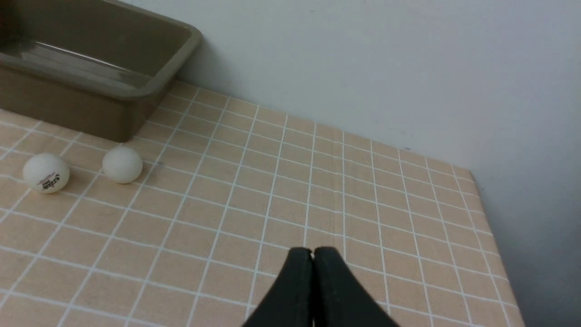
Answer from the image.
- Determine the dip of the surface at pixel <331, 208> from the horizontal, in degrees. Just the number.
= 0
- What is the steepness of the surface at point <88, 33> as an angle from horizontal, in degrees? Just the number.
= 87
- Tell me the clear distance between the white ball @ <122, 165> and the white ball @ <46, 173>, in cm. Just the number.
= 3.3
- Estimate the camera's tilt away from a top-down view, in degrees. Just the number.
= 53
